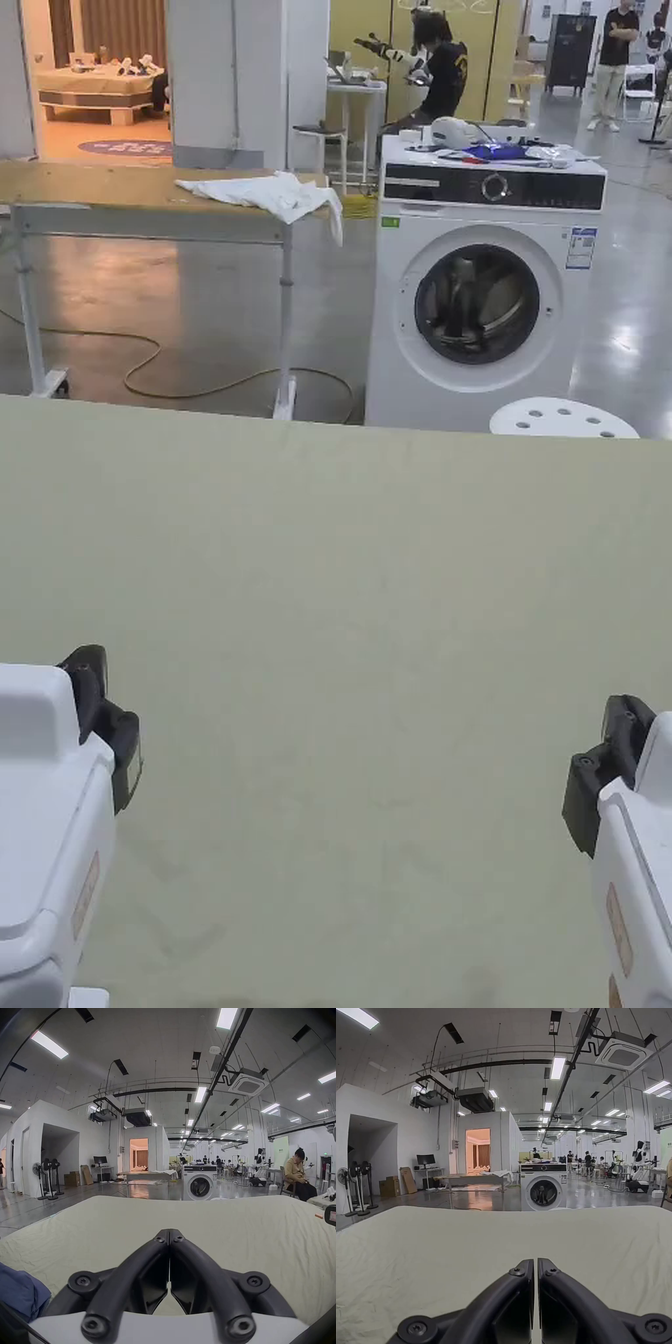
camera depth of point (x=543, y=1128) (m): 7.70
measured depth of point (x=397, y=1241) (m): 0.59
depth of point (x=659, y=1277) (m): 0.24
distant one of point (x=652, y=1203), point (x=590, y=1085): point (x=590, y=1085)
